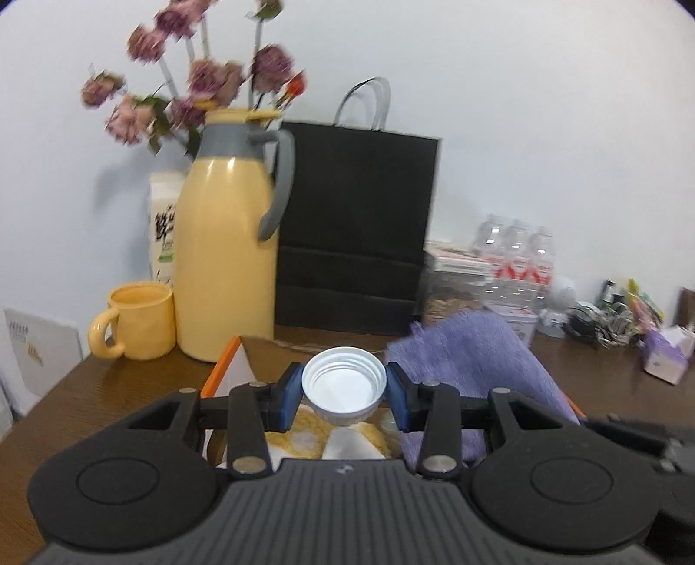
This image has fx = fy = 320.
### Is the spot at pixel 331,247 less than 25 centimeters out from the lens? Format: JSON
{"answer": false}

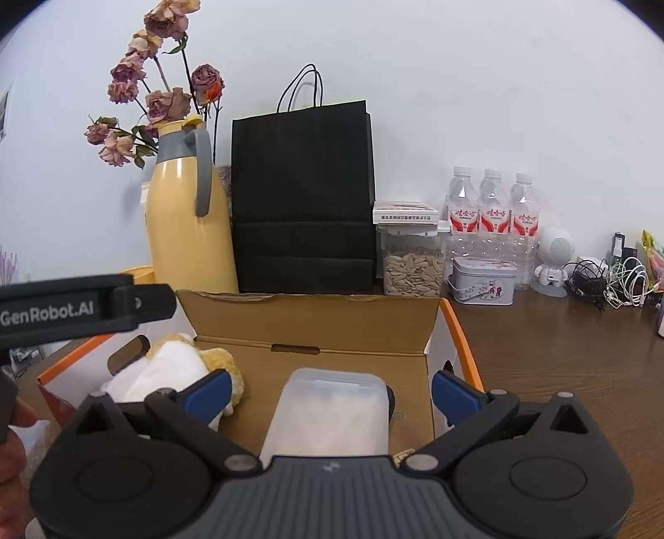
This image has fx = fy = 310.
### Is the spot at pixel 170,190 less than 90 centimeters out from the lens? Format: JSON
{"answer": true}

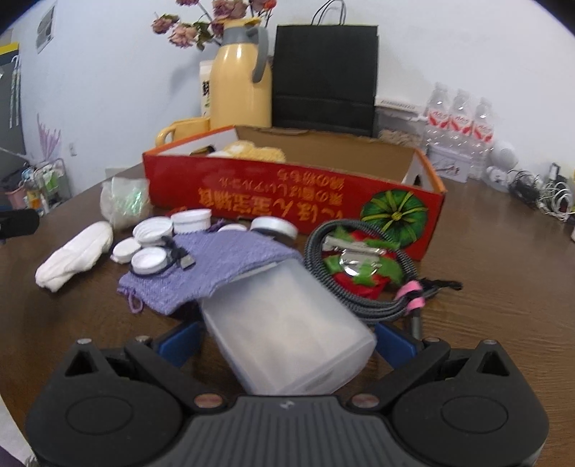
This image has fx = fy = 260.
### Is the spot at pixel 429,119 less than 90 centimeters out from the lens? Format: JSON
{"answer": true}

